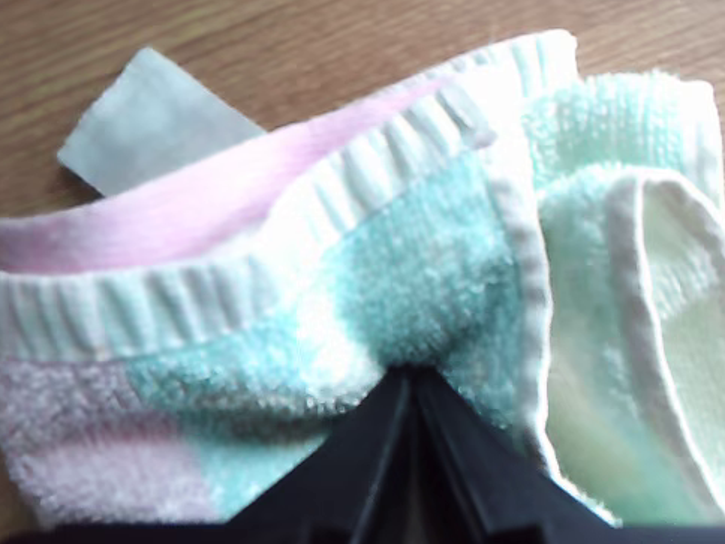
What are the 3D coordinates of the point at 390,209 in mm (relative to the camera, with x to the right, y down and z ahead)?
(5, -11, 118)

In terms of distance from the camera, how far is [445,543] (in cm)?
9.9

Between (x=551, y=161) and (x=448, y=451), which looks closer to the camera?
(x=448, y=451)

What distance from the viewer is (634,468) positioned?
0.110 meters

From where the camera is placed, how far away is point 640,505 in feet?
0.361

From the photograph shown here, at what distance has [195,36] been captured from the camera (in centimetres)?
12.6

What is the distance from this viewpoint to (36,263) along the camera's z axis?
4.69 inches

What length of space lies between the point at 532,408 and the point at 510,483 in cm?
2.3

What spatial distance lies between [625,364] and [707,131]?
42 mm

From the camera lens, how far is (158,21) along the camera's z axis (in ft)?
0.414

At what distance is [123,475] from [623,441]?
0.276 feet

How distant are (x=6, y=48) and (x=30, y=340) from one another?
5.5 cm

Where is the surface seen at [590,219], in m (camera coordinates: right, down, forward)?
(0.038, -0.009, 0.112)

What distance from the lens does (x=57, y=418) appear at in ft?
0.387

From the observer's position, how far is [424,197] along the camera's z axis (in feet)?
0.382

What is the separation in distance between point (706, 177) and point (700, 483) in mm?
51

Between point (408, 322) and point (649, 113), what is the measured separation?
0.179 ft

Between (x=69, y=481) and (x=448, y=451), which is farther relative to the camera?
(x=69, y=481)

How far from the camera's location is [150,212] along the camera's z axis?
0.120 m

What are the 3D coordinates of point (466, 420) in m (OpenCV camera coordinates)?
(0.016, 0.023, 0.105)
